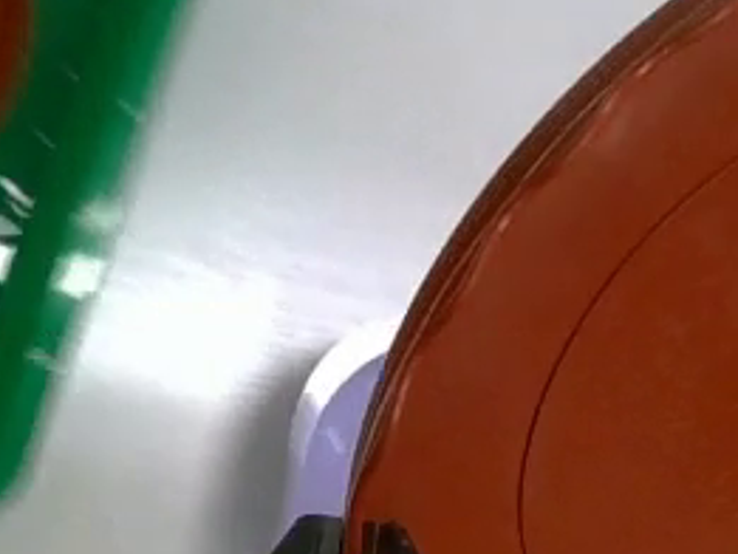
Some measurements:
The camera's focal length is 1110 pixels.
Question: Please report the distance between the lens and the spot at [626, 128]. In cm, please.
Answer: ~13.9cm

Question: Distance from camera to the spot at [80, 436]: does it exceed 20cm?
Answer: yes

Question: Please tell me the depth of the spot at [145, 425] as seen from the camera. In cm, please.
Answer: ~37.3cm

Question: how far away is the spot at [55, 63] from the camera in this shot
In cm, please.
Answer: ~36.9cm

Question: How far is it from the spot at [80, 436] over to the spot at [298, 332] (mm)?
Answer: ~85mm

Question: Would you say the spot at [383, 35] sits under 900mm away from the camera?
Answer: yes

